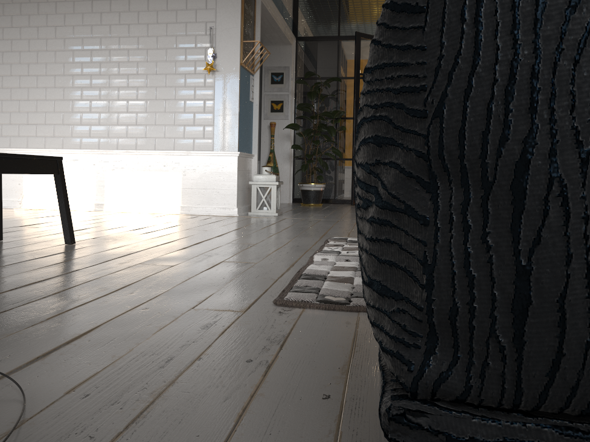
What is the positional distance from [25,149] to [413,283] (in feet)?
18.3

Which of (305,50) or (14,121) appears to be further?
(305,50)

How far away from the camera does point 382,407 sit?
1.43 ft

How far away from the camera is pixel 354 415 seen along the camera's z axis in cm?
88

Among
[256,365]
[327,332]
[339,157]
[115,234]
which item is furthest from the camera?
[339,157]

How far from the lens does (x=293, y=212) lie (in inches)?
221

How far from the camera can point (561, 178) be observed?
362 millimetres

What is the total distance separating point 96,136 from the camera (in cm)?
510

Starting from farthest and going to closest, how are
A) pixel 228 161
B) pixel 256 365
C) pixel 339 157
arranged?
pixel 339 157 > pixel 228 161 > pixel 256 365

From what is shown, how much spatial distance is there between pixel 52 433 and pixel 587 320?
2.45 ft

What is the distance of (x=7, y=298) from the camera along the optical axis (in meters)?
1.62

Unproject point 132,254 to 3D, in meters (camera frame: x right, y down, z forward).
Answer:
(-0.77, 0.16, 2.53)

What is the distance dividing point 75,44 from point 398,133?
5.36 metres

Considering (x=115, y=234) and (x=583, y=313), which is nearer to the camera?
(x=583, y=313)

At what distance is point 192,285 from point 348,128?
593 cm

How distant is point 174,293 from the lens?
173 cm

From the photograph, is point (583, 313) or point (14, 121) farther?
point (14, 121)

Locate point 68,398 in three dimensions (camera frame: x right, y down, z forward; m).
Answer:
(-0.38, 0.30, 0.93)

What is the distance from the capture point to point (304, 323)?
141cm

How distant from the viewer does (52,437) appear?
80cm

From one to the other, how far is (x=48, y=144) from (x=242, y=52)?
6.95 feet

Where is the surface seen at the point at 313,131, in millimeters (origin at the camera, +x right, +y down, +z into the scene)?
(241, -1160, 6824)

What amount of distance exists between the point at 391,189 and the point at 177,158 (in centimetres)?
473
